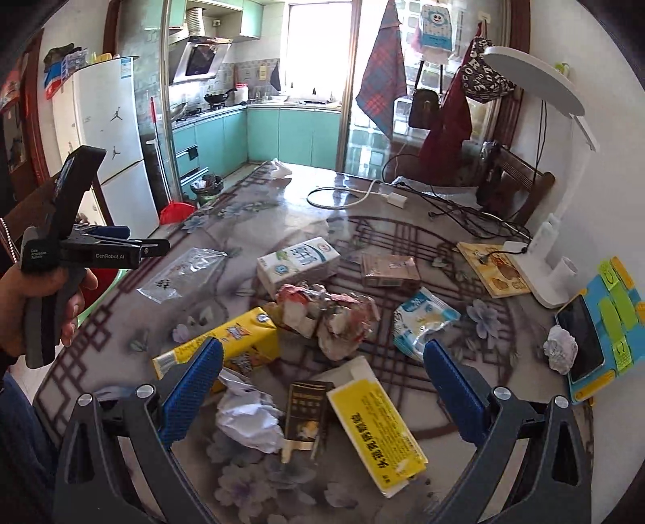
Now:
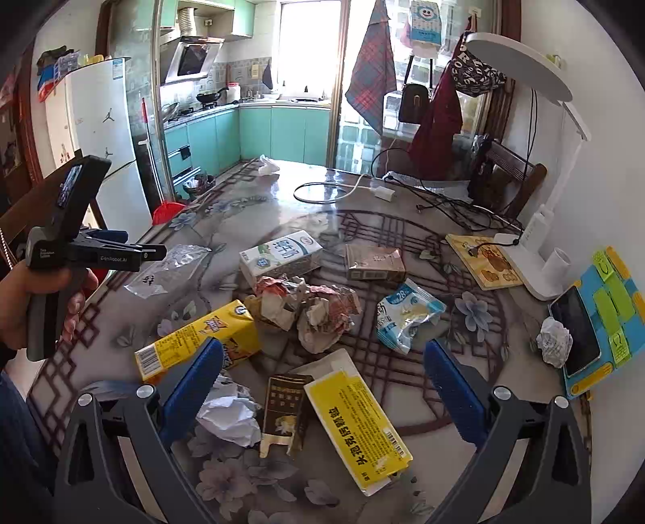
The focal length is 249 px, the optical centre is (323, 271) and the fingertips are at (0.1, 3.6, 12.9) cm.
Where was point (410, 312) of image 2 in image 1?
[424, 320]
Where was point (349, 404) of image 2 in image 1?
[371, 410]
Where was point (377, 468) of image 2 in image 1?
[397, 470]
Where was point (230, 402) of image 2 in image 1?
[255, 410]
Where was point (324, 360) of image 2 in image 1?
[344, 367]
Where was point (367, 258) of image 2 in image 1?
[382, 265]
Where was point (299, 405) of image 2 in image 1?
[321, 411]
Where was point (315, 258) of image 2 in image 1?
[333, 265]
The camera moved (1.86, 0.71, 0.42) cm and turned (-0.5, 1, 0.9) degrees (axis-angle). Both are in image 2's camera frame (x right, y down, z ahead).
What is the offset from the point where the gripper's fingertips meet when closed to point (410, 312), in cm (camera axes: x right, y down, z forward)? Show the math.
Same point in image 1: (424, 320)
Lens distortion: too large to triangulate
Depth: about 31.5 cm
Right of the camera: about 11.6 cm
Down from the camera: about 5.4 cm
From the fingertips = (right, down, depth) - fingertips = (11.6, 5.4, 31.5) - (0.1, 3.6, 12.9) = (11.5, 1.8, 18.6) cm
Between the fingers? no
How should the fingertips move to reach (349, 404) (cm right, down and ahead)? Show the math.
Same point in image 1: (371, 410)
Lens distortion: too large to triangulate
Depth: about 18.8 cm
Right of the camera: about 2.2 cm
Down from the camera: about 11.2 cm
From the fingertips = (right, down, depth) - fingertips = (2.2, 11.2, 18.8) - (0.1, 3.6, 12.9) = (2.1, 7.6, 5.9) cm
Between the fingers? no
